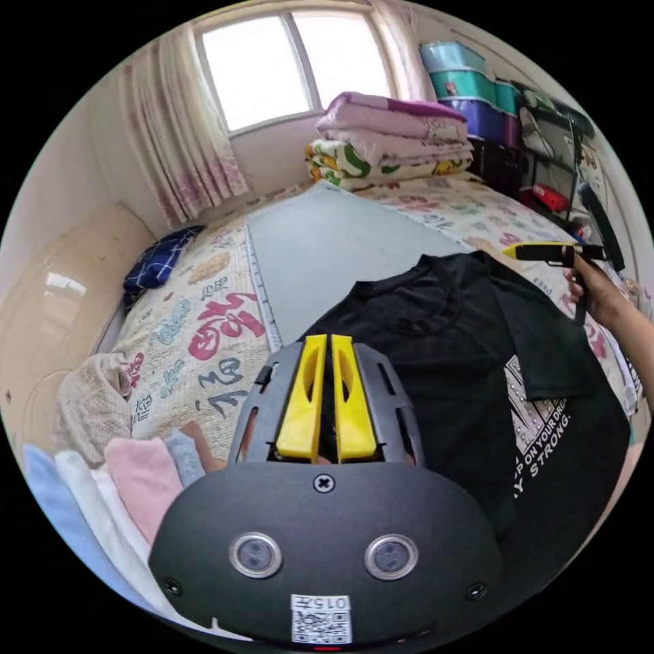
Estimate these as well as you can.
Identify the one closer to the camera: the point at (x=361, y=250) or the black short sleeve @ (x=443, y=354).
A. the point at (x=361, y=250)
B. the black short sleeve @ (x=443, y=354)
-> B.
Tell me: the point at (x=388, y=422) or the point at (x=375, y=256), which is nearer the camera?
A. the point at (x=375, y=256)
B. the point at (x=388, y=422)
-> B.
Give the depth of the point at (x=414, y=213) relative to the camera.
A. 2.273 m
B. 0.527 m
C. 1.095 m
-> B.
